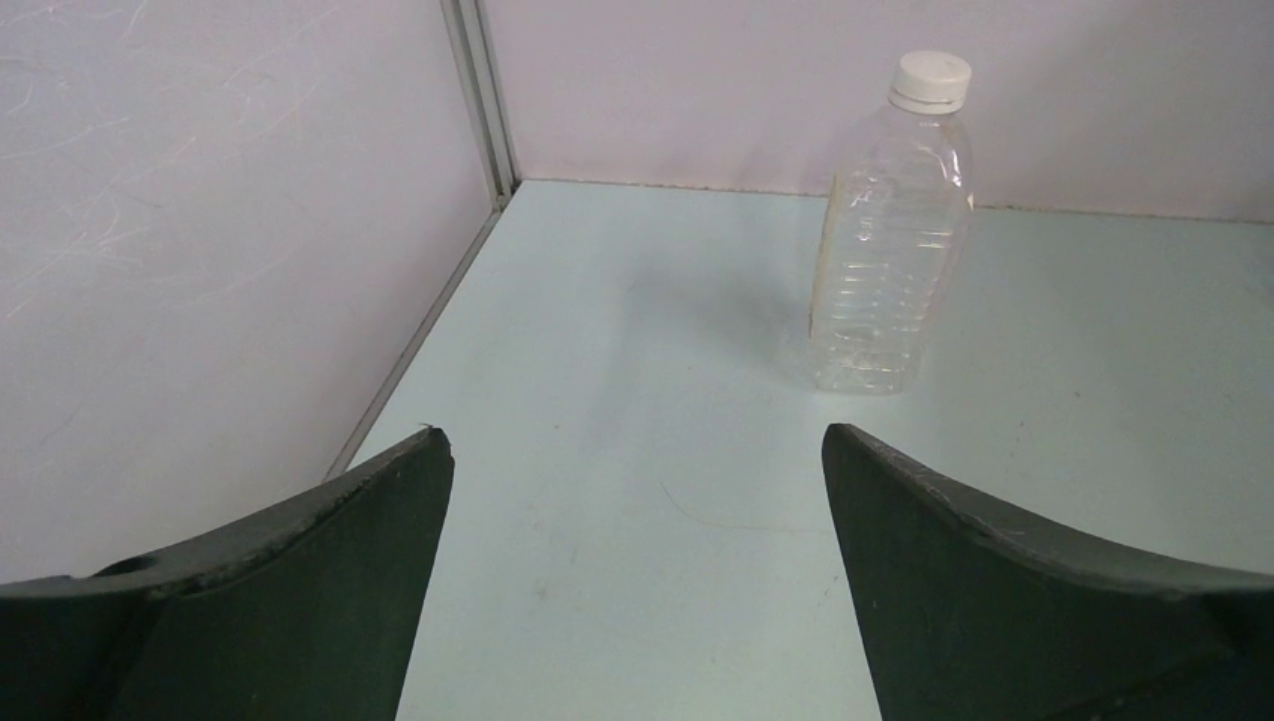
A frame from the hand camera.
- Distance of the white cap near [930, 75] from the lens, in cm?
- 34.1cm
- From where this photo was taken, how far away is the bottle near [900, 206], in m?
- 0.377m
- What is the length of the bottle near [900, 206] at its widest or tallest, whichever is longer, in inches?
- 9.2in
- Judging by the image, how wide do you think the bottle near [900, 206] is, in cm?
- 8.3cm
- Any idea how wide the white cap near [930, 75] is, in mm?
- 38mm
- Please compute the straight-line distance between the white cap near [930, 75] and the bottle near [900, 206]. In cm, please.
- 7.1cm
